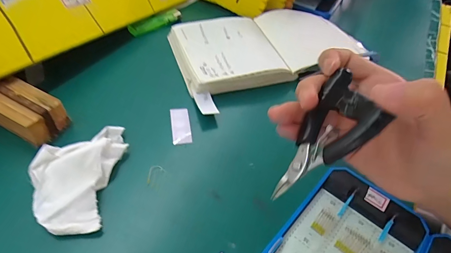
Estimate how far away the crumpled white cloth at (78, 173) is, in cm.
25.7
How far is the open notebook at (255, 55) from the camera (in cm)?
40.4
